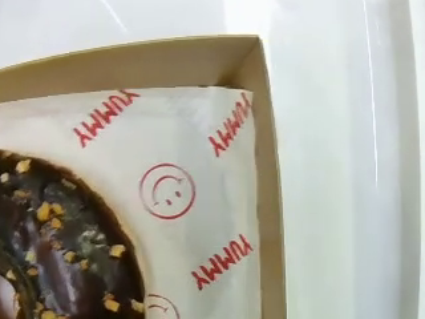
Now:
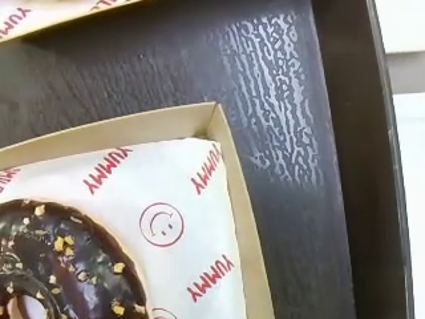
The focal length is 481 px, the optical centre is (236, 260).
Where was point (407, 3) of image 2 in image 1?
out of view
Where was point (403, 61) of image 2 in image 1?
out of view
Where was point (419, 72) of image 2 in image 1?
out of view
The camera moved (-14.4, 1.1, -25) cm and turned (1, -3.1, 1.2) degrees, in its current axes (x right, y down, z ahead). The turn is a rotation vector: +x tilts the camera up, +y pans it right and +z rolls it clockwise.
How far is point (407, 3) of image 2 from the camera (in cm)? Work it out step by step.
Same point in image 1: out of view, so can't triangulate
Estimated depth ≈ 35.0 cm
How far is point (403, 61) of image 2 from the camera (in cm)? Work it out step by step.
Same point in image 1: out of view, so can't triangulate
Estimated depth ≈ 37.1 cm
